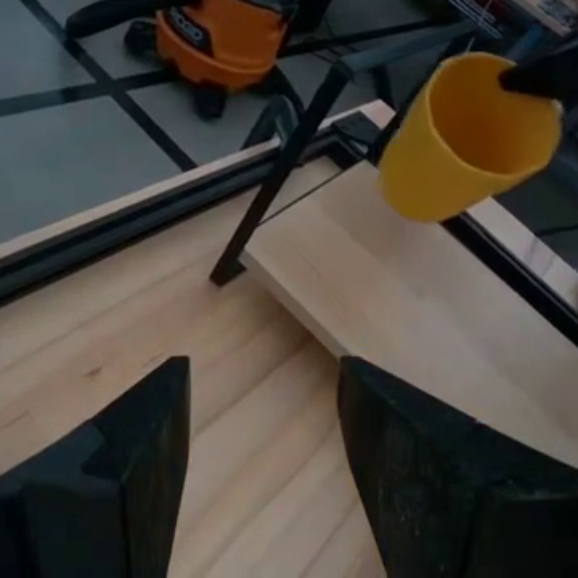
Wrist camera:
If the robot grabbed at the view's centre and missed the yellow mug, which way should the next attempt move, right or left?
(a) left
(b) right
b

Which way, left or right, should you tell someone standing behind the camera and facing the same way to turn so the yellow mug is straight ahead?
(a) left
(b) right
b

